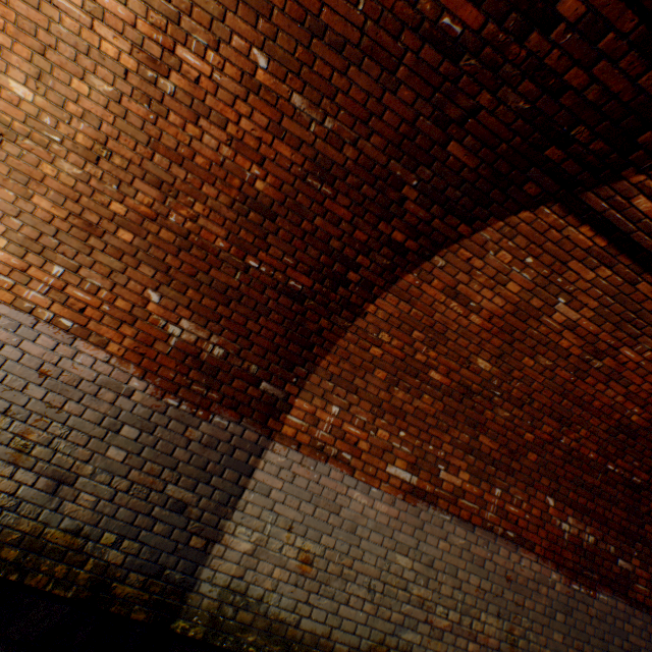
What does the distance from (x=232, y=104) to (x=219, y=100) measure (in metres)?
0.11

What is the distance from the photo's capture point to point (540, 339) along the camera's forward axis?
3527 mm

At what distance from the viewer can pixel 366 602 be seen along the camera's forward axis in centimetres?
305

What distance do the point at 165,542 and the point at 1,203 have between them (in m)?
3.16

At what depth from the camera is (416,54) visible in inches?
83.0

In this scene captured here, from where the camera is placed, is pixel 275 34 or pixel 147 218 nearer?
pixel 275 34

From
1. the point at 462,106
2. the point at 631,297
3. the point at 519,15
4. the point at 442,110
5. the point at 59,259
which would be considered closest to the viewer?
the point at 519,15

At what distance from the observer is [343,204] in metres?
3.02

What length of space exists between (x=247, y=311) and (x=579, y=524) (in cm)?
475

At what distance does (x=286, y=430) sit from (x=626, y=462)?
4.35 meters

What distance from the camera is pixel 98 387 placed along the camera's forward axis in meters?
2.75

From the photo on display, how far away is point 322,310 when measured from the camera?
3.34 metres

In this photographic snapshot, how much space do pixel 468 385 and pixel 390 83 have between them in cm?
300

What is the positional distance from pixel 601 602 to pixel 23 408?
21.1 ft

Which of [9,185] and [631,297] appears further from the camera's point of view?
[631,297]

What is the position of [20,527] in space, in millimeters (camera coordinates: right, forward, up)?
(-2245, 2398, -1480)

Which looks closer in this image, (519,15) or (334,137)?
(519,15)

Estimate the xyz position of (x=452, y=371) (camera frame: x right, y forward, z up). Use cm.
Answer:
(142, 364, -51)

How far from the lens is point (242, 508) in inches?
114

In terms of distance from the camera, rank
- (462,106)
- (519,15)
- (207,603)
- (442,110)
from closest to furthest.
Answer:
1. (519,15)
2. (462,106)
3. (442,110)
4. (207,603)

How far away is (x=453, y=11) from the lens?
1.86 meters

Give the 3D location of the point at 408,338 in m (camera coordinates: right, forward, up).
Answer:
(0.88, 3.51, -0.14)

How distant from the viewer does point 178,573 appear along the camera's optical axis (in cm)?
264
